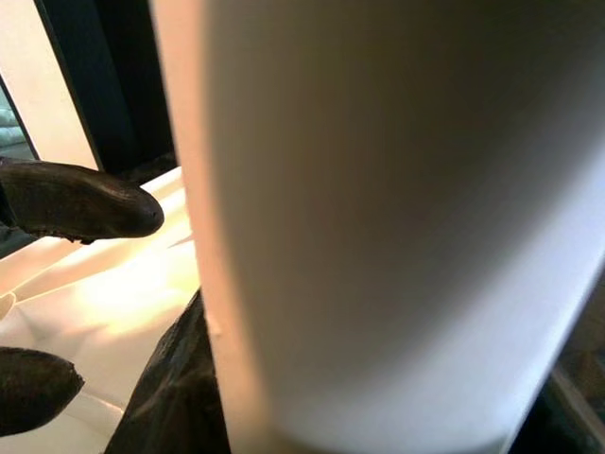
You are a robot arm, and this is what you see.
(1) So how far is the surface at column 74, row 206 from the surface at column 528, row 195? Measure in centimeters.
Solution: 13.2 cm.
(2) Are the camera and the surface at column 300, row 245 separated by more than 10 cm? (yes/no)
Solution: No.
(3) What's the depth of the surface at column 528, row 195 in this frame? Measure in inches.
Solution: 1.8 in.
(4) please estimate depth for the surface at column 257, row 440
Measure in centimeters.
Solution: 6.2 cm.
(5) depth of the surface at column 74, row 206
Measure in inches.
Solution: 5.0 in.
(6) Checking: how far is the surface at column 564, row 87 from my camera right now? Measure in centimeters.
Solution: 4.2 cm.
